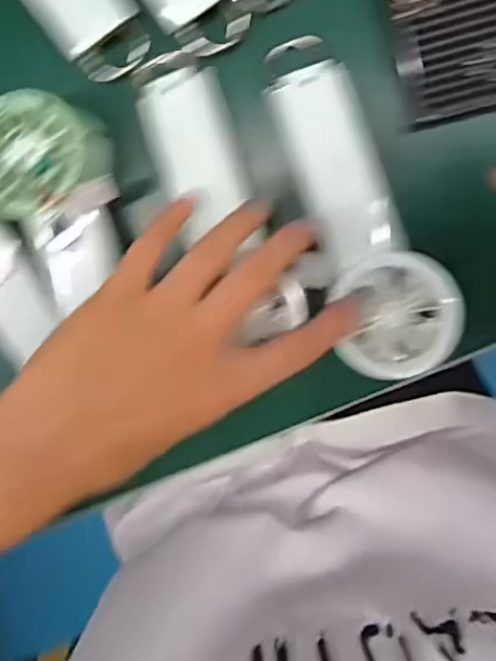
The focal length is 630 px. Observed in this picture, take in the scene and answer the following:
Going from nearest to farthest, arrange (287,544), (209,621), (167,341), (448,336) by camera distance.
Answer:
(167,341), (448,336), (209,621), (287,544)

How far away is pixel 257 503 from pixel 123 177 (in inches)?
9.65

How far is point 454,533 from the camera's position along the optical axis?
39.7 cm

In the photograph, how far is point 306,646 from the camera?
34.2cm

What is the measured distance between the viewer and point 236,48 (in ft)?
1.140

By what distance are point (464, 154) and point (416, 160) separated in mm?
26

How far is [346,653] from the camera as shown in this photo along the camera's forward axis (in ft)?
1.098

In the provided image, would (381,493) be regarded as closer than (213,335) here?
No

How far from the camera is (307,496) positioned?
45.3cm

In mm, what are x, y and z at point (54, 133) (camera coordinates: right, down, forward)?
(-107, -108, 330)

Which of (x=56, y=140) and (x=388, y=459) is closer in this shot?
(x=56, y=140)

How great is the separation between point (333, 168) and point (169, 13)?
0.132 metres

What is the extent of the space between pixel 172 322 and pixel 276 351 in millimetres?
50

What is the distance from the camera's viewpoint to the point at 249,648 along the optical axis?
34.9 centimetres

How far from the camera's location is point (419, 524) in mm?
408

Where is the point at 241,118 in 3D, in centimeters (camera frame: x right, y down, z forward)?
(-0.4, -12.5, 35.3)

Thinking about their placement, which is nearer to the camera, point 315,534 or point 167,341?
point 167,341

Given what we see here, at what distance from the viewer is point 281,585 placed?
0.389 meters

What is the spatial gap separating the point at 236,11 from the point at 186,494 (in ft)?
1.151

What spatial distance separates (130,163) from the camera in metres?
0.415

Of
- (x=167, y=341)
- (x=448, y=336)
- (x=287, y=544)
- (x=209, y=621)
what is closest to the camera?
(x=167, y=341)

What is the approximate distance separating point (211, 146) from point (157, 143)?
0.101 feet

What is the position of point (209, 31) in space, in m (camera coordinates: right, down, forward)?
(-0.023, -0.175, 0.345)
